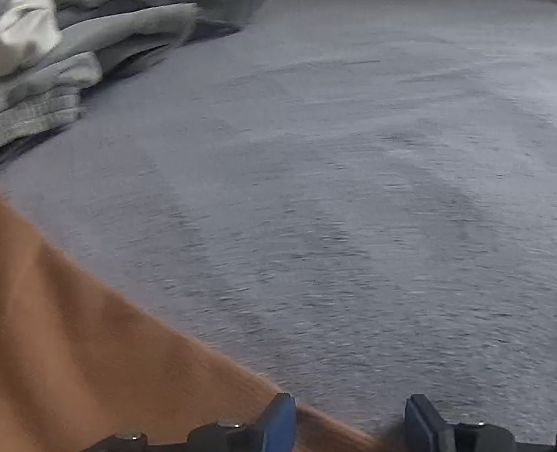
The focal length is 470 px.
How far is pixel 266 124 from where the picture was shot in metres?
0.320

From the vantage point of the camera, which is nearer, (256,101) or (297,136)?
(297,136)

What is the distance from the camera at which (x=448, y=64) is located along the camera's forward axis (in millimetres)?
363

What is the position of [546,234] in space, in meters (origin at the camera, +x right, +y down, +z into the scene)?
(0.131, 0.001, 0.202)

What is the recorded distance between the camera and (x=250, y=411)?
15.5cm

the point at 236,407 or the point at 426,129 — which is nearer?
the point at 236,407

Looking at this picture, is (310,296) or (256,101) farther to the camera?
(256,101)

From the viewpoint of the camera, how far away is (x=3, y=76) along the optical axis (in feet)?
1.267

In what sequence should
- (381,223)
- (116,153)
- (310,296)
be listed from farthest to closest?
(116,153), (381,223), (310,296)

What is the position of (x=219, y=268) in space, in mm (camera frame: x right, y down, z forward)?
(-28, 20, 220)

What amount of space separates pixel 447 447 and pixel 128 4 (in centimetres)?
55.4

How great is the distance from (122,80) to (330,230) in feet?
1.101

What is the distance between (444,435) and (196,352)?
0.114m

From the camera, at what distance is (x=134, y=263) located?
0.771 ft

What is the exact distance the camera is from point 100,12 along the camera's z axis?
48.8cm

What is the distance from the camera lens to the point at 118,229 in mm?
262

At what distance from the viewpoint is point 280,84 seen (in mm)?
369

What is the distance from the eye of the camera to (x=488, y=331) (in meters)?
0.169

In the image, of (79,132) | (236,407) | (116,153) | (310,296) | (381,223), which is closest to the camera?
(236,407)

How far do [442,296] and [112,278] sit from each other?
16.1cm

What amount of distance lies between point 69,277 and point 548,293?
0.233 metres

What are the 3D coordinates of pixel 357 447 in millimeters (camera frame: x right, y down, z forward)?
(24, 71, 136)

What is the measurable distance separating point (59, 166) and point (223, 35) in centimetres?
25.6
